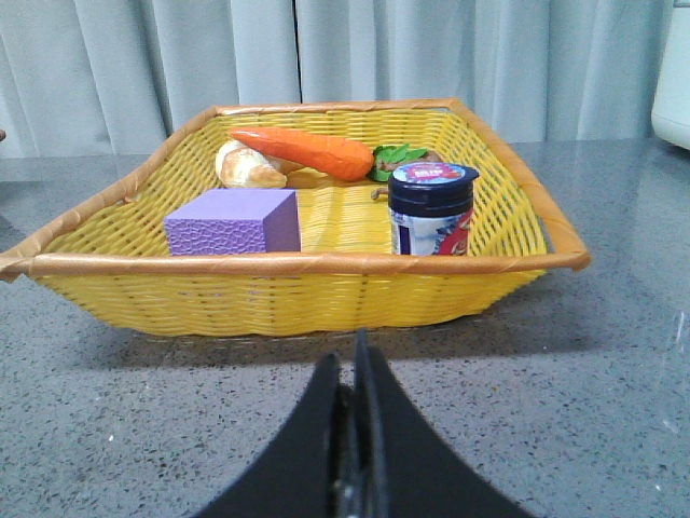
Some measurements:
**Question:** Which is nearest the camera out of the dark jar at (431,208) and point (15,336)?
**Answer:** the dark jar at (431,208)

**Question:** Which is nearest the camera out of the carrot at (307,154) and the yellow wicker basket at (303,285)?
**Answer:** the yellow wicker basket

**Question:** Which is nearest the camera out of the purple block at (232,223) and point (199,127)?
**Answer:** the purple block at (232,223)

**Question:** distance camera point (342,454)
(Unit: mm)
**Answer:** about 83 mm

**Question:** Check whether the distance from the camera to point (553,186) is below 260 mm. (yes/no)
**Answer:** no

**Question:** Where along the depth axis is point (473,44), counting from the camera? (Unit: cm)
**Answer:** about 69.8 cm

